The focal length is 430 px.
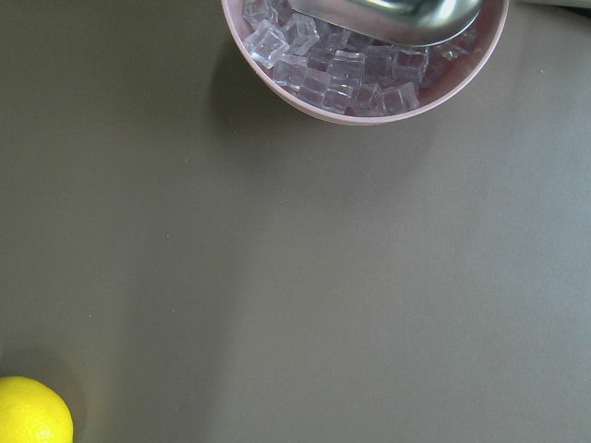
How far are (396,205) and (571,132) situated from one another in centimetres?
17.3

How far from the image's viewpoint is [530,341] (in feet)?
1.234

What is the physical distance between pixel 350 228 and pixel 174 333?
7.00 inches

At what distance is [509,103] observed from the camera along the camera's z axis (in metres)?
0.384

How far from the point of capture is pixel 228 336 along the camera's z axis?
369mm

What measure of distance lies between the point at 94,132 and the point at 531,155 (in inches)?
15.22

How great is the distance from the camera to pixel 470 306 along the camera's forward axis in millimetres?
376

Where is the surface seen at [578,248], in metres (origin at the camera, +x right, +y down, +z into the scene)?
(0.252, 0.026, 0.381)

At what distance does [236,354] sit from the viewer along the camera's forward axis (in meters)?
0.368

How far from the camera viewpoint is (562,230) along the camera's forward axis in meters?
0.381

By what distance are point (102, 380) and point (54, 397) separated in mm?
37

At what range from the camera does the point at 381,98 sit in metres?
0.319

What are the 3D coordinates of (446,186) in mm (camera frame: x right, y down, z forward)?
(133, -30, 379)

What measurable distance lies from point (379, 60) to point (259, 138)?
0.119 metres

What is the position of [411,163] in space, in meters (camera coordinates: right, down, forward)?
(0.102, -0.050, 0.379)

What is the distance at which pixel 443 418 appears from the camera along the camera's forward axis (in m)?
0.371

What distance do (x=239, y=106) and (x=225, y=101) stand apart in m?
0.013

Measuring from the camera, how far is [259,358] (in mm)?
369
